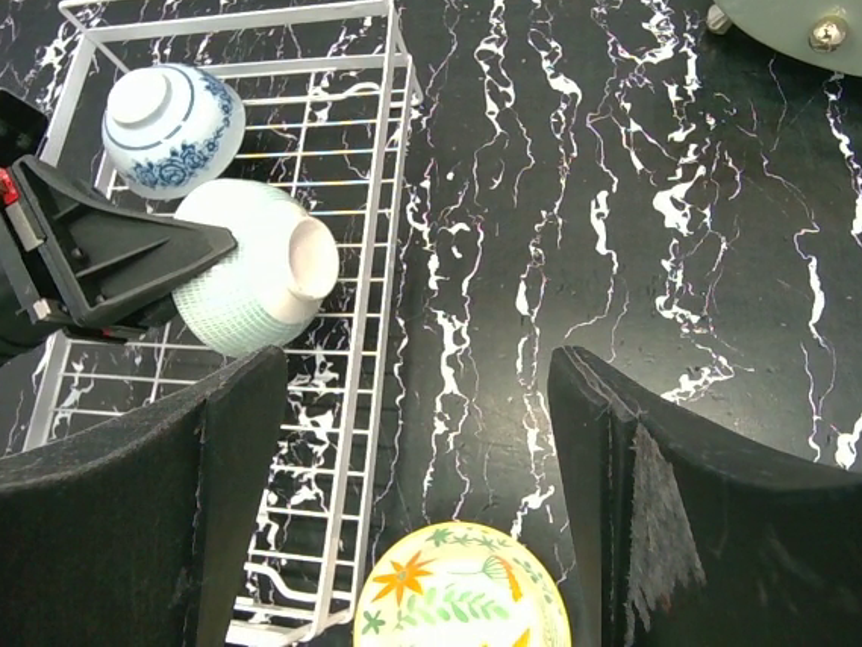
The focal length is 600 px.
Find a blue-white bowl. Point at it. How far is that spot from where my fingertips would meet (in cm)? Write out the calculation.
Where the fingertips would meet: pixel (416, 356), depth ≈ 14.9 cm
Blue-white bowl: pixel (173, 123), depth ≈ 44.1 cm
Ahead = object depth - fingertip depth = 44.1 - 14.9 = 29.2 cm
Right of the fingertips ≈ -19.7 cm
Down from the fingertips ≈ -14.0 cm
Distance = sqrt(ahead^2 + right^2 + down^2) = sqrt(29.2^2 + (-19.7)^2 + (-14.0)^2) = 37.9 cm
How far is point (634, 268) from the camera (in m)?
0.429
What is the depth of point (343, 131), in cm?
52.0
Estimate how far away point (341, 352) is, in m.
0.448
